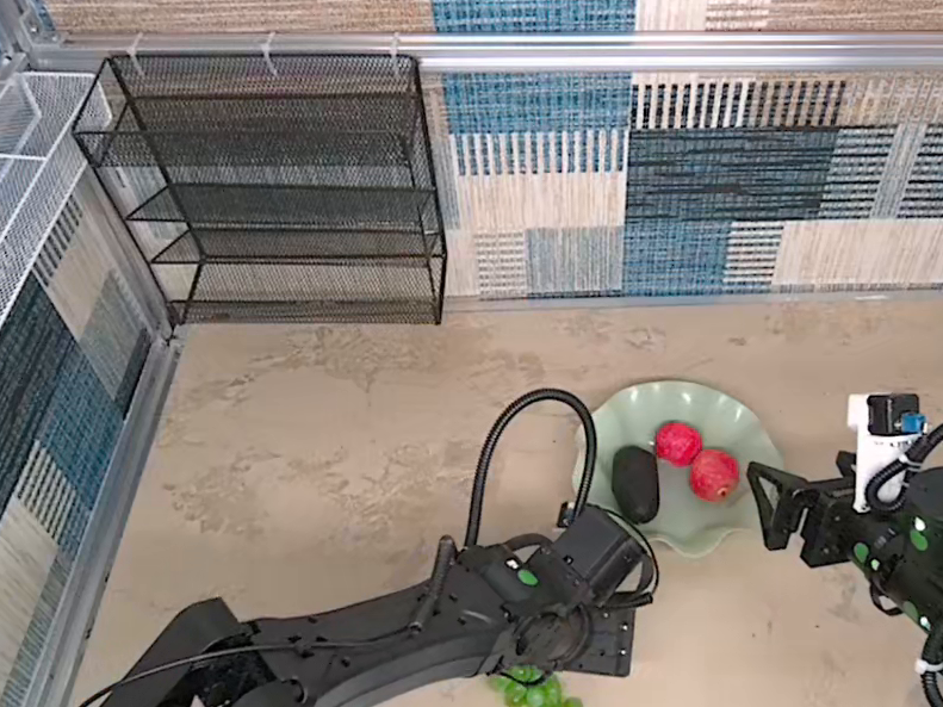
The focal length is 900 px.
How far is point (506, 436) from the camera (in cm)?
75.9
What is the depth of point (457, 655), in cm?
58.1
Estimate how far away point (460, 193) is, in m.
1.142
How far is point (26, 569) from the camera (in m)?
0.953
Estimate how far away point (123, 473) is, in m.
1.128
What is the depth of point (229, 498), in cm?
104.8
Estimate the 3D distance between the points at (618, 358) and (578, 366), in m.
0.053
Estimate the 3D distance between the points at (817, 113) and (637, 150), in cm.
21.5
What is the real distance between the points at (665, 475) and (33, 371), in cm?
70.1
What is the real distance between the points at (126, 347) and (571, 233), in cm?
60.9
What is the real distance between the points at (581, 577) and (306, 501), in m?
0.477
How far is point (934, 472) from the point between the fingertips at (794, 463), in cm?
18.6
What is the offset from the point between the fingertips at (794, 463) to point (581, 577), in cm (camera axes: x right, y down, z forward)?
-19.2, 7.6, -12.6
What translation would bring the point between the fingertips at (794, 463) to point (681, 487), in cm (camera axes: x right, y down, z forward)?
-7.1, 4.6, 23.1
